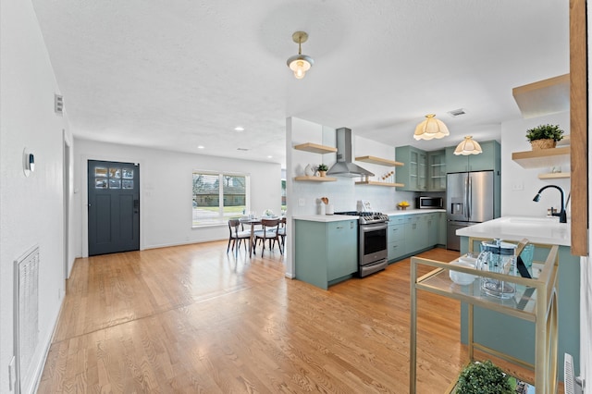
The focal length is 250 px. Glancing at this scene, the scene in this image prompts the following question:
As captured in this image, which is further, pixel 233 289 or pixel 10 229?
pixel 233 289

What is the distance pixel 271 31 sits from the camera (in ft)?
6.13

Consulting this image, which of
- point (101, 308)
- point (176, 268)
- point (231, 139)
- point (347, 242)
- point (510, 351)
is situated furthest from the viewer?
point (231, 139)

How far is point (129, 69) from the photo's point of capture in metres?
2.43

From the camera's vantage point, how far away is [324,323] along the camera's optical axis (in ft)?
8.09

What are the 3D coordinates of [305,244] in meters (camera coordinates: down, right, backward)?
(0.69, 0.14, -3.67)

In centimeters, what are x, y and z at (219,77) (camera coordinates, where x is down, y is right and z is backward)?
(-123, -78, -258)

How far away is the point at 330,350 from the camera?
2027 millimetres

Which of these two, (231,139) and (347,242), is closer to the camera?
(347,242)

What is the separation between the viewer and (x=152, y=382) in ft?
5.57

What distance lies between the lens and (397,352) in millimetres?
1990

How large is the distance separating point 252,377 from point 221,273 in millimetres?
2541

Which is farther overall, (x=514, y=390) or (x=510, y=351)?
(x=510, y=351)

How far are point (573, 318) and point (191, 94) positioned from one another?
3975 mm

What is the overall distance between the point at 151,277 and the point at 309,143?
10.4ft

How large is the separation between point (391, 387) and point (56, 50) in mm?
3622

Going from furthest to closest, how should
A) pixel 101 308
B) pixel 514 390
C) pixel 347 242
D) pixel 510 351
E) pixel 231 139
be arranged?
pixel 231 139
pixel 347 242
pixel 101 308
pixel 510 351
pixel 514 390

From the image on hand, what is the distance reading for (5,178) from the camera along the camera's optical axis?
118cm

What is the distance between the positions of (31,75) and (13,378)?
174 centimetres

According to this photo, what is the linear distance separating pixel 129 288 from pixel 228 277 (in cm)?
131

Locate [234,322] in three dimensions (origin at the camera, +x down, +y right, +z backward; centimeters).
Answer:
(124, -61, -249)

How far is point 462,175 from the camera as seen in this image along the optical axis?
5543mm

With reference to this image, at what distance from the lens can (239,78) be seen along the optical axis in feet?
8.52
